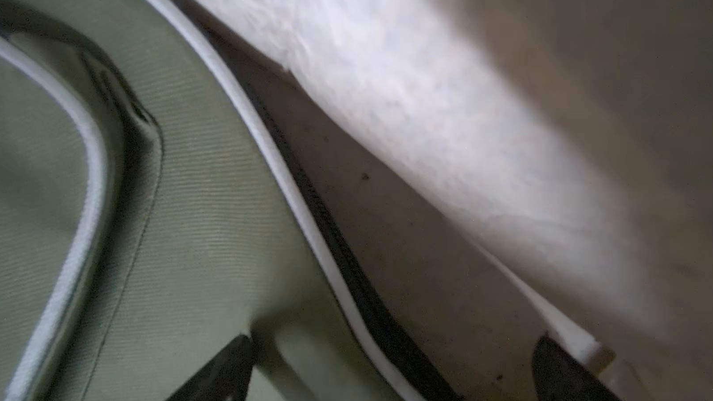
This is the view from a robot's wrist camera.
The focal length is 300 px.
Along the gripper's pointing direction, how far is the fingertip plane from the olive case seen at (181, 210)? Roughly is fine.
~2 centimeters

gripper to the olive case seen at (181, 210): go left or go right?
Left

